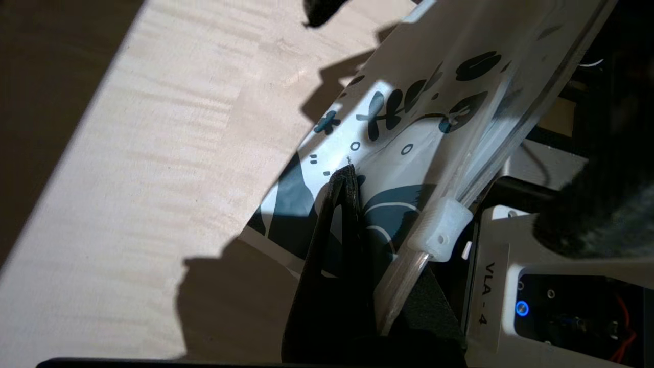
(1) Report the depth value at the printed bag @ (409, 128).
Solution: Approximately 11.6 cm.
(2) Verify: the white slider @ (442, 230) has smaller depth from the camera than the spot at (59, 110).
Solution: Yes.
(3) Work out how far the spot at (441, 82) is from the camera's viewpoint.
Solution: Approximately 12.1 cm.
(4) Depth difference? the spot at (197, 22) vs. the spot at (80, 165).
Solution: Approximately 3.5 cm.
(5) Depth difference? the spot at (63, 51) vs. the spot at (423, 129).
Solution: Approximately 9.4 cm.
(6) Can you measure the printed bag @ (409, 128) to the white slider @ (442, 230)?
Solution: Approximately 6.0 cm.
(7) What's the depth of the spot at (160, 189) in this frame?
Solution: Approximately 19.8 cm.
